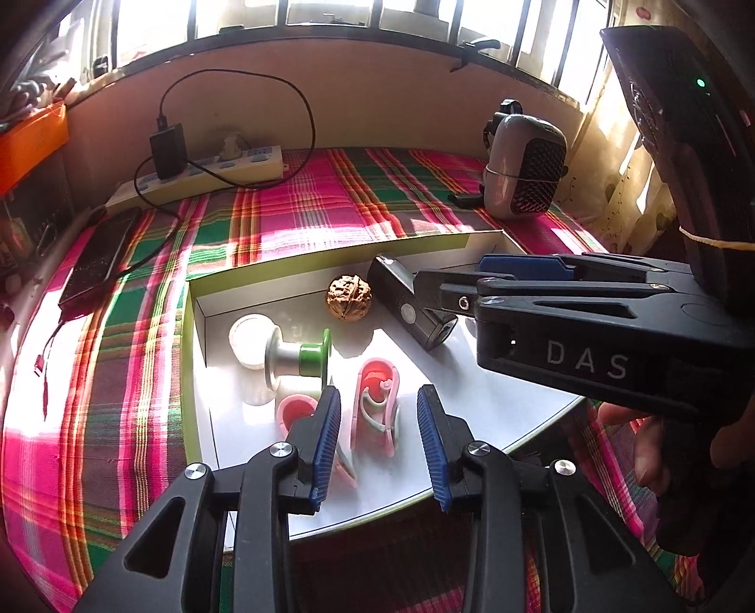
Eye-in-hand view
Operator: The walnut at x=349, y=298: how wide (mm)?
Robot: 28 mm.
Operator: Depth to the black charger at x=167, y=152, please. Answer in mm.
Robot: 244 mm.
